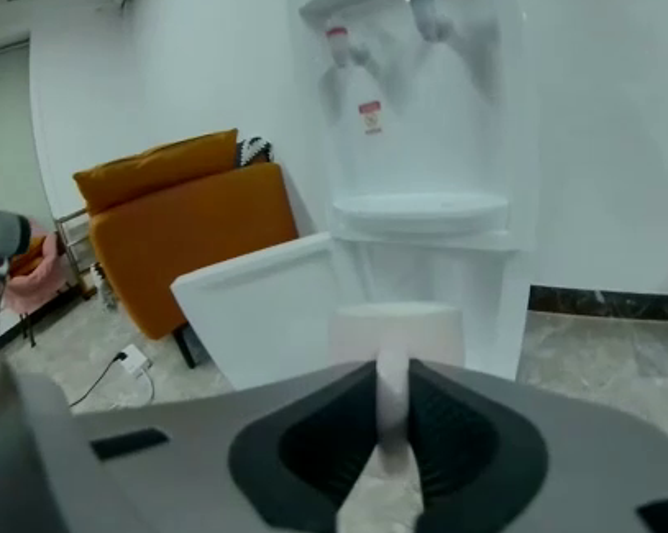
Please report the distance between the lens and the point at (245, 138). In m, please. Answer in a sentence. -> Its depth is about 1.032 meters.
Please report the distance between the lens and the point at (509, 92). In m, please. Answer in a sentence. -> Its depth is about 0.163 meters.
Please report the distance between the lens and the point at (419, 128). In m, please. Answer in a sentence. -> Its depth is about 0.253 meters.
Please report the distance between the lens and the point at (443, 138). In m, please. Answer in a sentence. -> Its depth is about 0.239 meters.
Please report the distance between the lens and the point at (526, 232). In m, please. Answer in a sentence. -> Its depth is about 0.209 meters.
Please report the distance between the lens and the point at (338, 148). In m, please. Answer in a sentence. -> Its depth is about 0.333 meters.
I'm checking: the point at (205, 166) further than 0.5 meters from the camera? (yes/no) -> yes
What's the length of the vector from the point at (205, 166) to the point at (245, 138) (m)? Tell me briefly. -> About 0.339 meters, straight-line.
